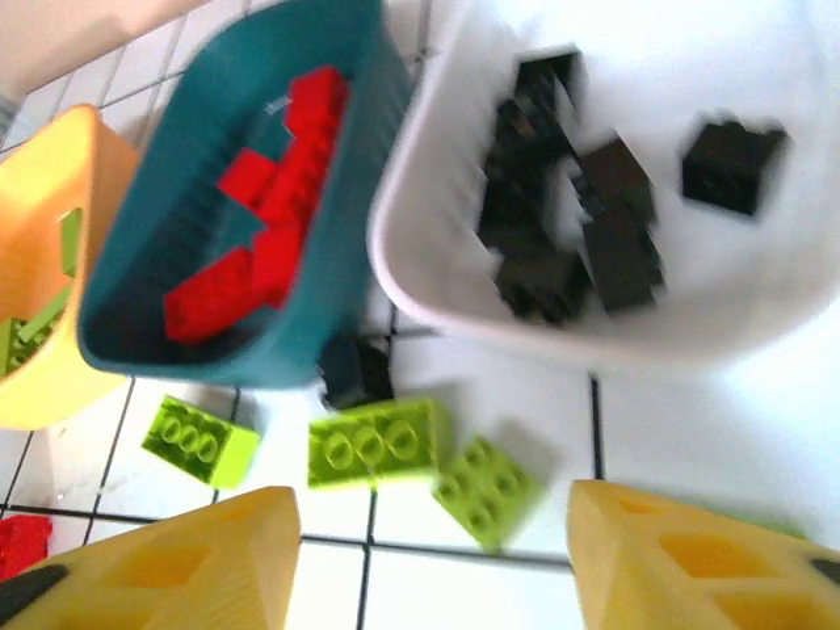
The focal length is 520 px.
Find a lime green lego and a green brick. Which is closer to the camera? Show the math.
Lime green lego: at (214, 449), depth ≈ 26.4 cm
Green brick: at (486, 491), depth ≈ 19.6 cm
Compare the depths: 19.6 < 26.4
Closer to the camera: green brick
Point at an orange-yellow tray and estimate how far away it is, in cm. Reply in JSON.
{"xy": [47, 390], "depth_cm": 31.7}
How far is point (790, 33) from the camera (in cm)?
22.9
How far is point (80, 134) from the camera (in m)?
0.42
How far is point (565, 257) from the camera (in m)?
0.20
